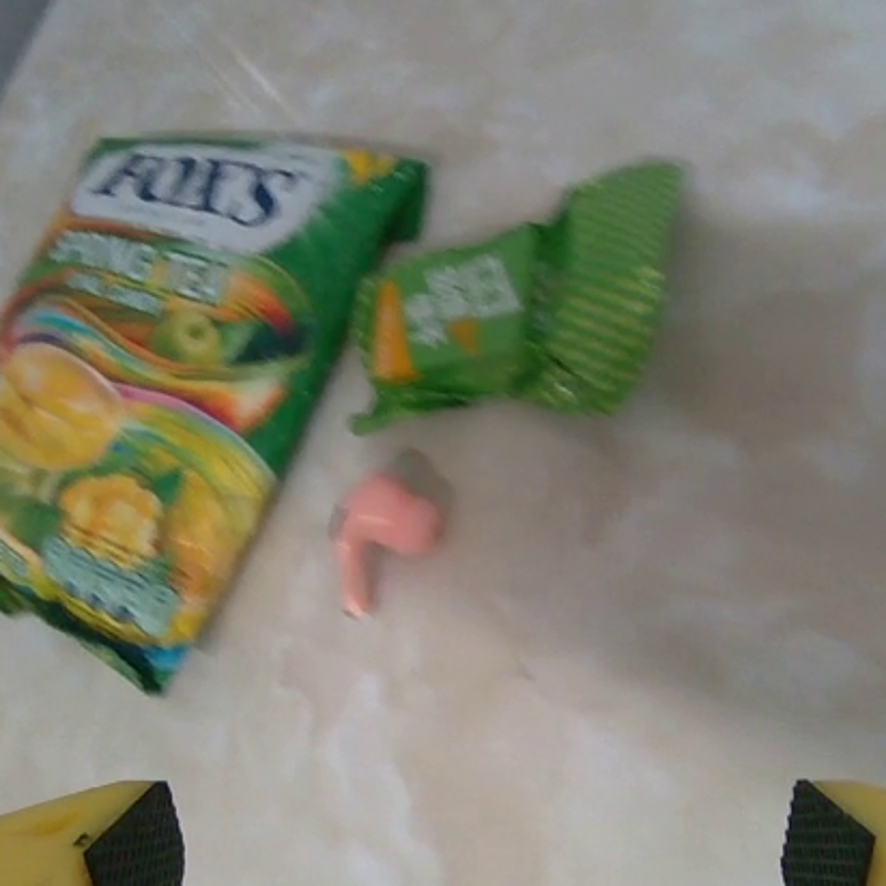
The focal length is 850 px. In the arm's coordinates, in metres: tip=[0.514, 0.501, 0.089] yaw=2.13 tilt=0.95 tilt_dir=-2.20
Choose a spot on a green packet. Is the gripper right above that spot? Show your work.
Green packet: pixel (538, 312)
Spot straight below the gripper: (661, 838)
Offset right in the picture ≈ -0.010 m
Offset up in the picture ≈ 0.101 m
Picture right, in the arm's axes = (cos(yaw), sin(yaw)) = (cos(2.13), sin(2.13)) = (-0.531, 0.848)
Picture up, in the arm's axes = (-sin(yaw), cos(yaw)) = (-0.848, -0.531)
Move = offset right · picture right + offset up · picture up = -0.010 · (-0.531, 0.848) + 0.101 · (-0.848, -0.531) = (-0.080, -0.062) m
Target = tip + move = (0.514, 0.501) + (-0.080, -0.062) = (0.434, 0.439) m
Distance to move = √((-0.080)² + (-0.062)²) = 0.101 m
Lined up (within 0.02 m)? 0.101 ≥ 0.02, so no
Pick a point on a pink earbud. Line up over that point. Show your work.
Pink earbud: pixel (386, 515)
Spot straight below the gripper: (661, 838)
Offset right in the picture ≈ -0.052 m
Offset up in the picture ≈ 0.066 m
Picture right, in the arm's axes = (cos(yaw), sin(yaw)) = (cos(2.13), sin(2.13)) = (-0.531, 0.848)
Picture up, in the arm's axes = (-sin(yaw), cos(yaw)) = (-0.848, -0.531)
Move = offset right · picture right + offset up · picture up = -0.052 · (-0.531, 0.848) + 0.066 · (-0.848, -0.531) = (-0.028, -0.079) m
Target = tip + move = (0.514, 0.501) + (-0.028, -0.079) = (0.486, 0.422) m
Distance to move = √((-0.028)² + (-0.079)²) = 0.084 m
Lined up already (within 0.02 m)? 0.084 ≥ 0.02, so no
